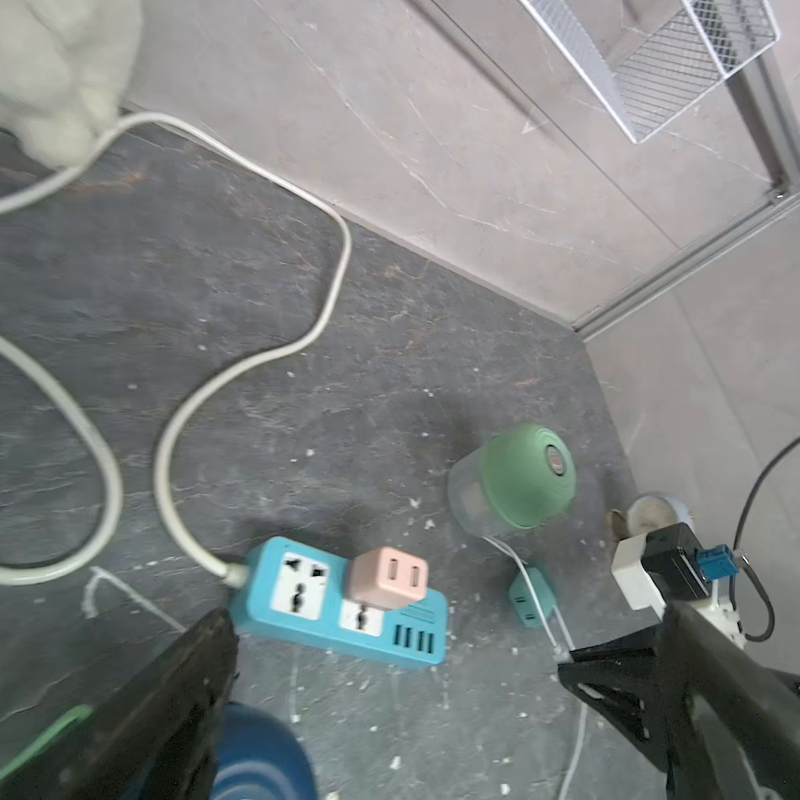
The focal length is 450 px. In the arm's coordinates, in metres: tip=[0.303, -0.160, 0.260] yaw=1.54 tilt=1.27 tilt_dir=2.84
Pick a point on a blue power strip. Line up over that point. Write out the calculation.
Blue power strip: pixel (292, 604)
Where the gripper would land: (144, 726)
Error right in the picture: about 0.053 m
Error up in the picture: about 0.060 m
Picture right, in the arm's axes = (cos(yaw), sin(yaw)) = (cos(1.54), sin(1.54)) = (0.031, 1.000)
Picture up, in the arm's axes = (-sin(yaw), cos(yaw)) = (-1.000, 0.031)
Move = error right * picture right + error up * picture up = 0.053 * (0.031, 1.000) + 0.060 * (-1.000, 0.031) = (-0.058, 0.055) m
Target = tip + move = (0.303, -0.160) + (-0.058, 0.055) = (0.245, -0.105) m
Distance to move = sqrt((-0.058)^2 + 0.055^2) = 0.080 m
Already lined up (within 0.02 m)? 0.080 >= 0.02, so no
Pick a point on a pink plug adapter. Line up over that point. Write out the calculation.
Pink plug adapter: pixel (385, 573)
Where the gripper would land: (144, 726)
Error right in the picture: about 0.095 m
Error up in the picture: about 0.075 m
Picture right, in the arm's axes = (cos(yaw), sin(yaw)) = (cos(1.54), sin(1.54)) = (0.031, 1.000)
Picture up, in the arm's axes = (-sin(yaw), cos(yaw)) = (-1.000, 0.031)
Move = error right * picture right + error up * picture up = 0.095 * (0.031, 1.000) + 0.075 * (-1.000, 0.031) = (-0.072, 0.097) m
Target = tip + move = (0.303, -0.160) + (-0.072, 0.097) = (0.231, -0.063) m
Distance to move = sqrt((-0.072)^2 + 0.097^2) = 0.121 m
Already lined up (within 0.02 m)? 0.121 >= 0.02, so no
